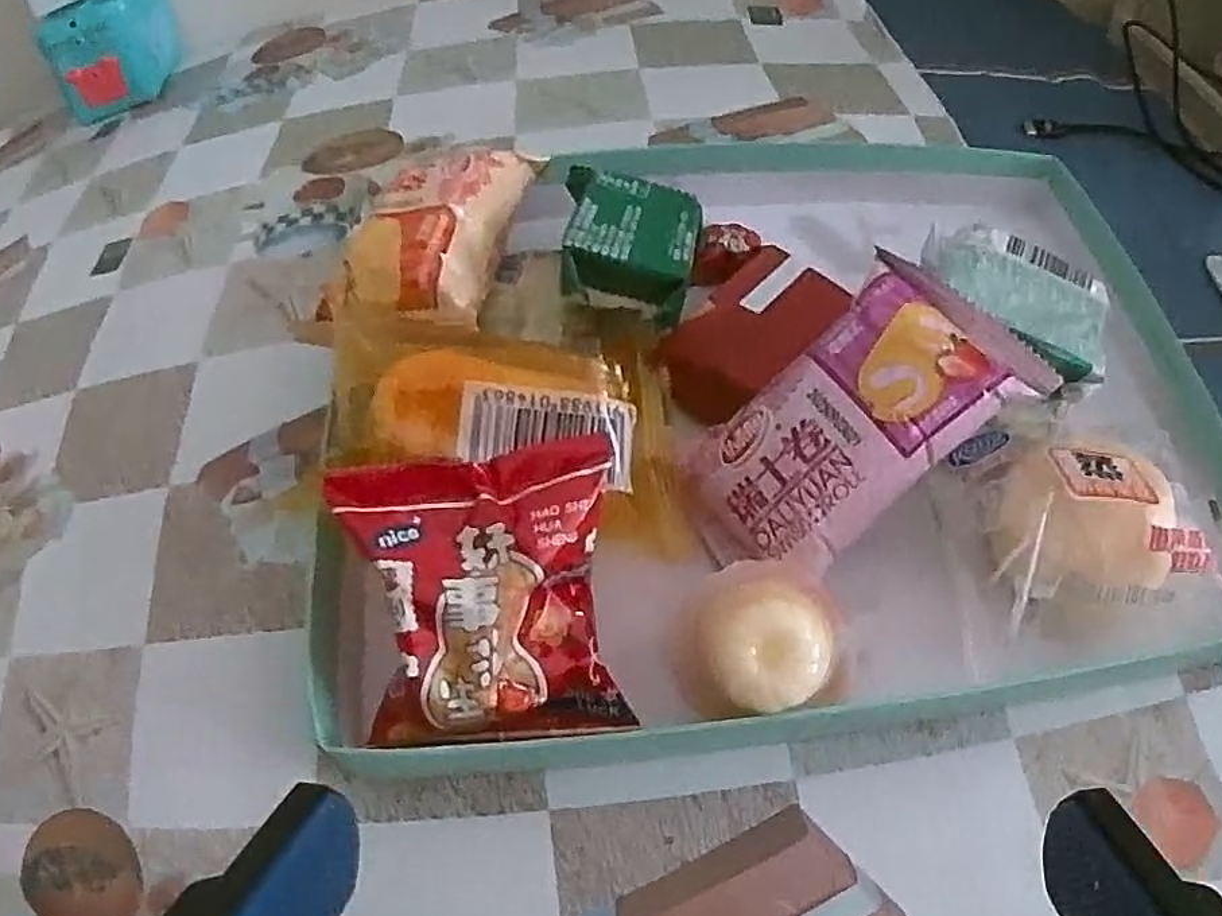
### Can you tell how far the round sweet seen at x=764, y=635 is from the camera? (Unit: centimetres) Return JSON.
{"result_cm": 19.1}

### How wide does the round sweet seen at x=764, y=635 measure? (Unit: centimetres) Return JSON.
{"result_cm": 3.2}

